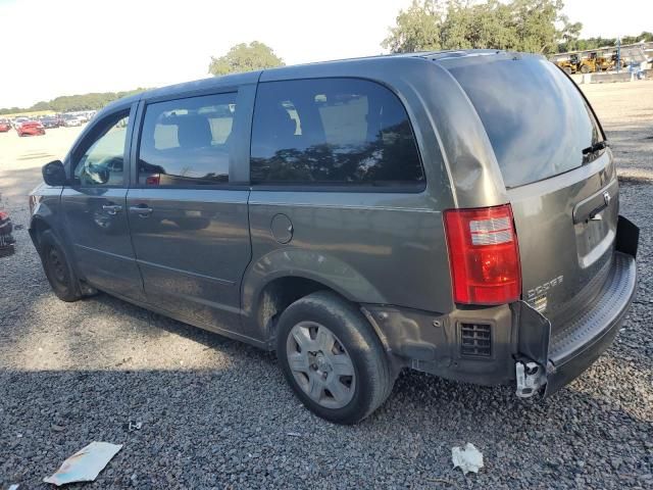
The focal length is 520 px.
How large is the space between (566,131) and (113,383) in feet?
10.6

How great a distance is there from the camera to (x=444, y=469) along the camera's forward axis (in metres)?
2.47

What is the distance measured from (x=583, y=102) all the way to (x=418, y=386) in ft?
6.31

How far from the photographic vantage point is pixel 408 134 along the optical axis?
233cm

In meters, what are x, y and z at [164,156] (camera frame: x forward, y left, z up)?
(3.52, 1.10, 0.60)

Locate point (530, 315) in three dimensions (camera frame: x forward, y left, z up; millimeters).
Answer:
(2209, -869, -303)

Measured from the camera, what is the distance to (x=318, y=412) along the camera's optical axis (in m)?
2.93

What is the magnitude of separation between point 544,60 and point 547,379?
181 centimetres

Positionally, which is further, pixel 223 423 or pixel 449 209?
pixel 223 423

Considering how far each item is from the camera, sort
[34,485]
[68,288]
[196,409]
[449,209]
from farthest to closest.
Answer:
[68,288] → [196,409] → [34,485] → [449,209]

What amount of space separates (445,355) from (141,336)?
2.77 meters

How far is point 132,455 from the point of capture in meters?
2.79

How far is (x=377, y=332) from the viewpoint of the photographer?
2.57m

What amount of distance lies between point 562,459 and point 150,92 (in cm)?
345

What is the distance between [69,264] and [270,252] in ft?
9.04

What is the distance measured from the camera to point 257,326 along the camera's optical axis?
3160 mm

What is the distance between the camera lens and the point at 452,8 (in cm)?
5791

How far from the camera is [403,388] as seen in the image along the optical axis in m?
3.13

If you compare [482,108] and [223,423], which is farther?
[223,423]

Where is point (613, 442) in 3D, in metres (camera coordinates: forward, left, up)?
(2.50, -1.39, -0.95)

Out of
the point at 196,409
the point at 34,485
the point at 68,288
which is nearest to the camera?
the point at 34,485

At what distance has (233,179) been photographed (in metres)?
3.04

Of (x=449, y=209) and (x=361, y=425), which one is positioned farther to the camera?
(x=361, y=425)
